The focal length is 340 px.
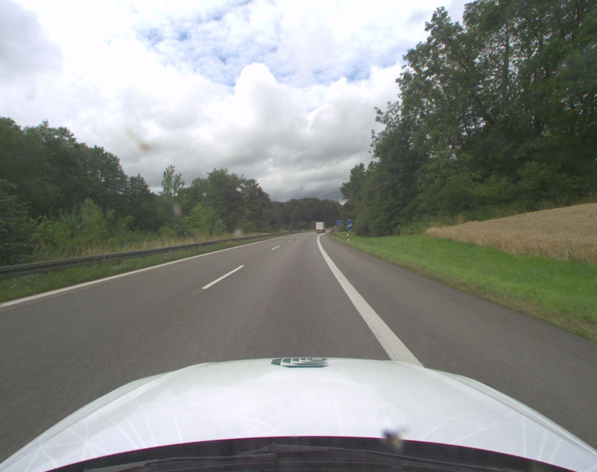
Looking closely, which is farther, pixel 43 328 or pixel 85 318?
pixel 85 318

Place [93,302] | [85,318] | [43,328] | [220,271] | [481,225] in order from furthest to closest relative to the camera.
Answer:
[481,225]
[220,271]
[93,302]
[85,318]
[43,328]

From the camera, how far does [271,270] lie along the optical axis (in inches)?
514

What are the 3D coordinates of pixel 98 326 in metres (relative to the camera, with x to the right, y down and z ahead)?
(-3.26, 1.45, 5.59)

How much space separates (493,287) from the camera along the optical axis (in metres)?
8.03

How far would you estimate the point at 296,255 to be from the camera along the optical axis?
20095 millimetres

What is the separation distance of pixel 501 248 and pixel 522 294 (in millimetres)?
9158

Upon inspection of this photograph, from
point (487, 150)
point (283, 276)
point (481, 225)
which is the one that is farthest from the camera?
point (487, 150)

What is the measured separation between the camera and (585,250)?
10.7 m

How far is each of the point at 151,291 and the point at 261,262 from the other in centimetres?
739

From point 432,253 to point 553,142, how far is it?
21100 millimetres

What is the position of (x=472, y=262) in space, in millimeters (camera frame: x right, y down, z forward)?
(6327, 936, 12606)

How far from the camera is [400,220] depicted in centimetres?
3616

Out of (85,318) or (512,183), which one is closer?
(85,318)

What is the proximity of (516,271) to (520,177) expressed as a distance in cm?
2511

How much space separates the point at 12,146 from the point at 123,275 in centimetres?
2328

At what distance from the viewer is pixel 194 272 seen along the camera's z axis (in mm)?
12630

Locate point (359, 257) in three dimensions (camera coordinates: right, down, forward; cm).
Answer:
(327, 113, 1861)

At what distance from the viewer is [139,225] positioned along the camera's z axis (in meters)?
68.1

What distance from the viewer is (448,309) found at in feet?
21.1

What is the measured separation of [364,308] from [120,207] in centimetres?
6779

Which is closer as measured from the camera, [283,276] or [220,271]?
[283,276]

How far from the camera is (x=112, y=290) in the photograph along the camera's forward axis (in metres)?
9.03
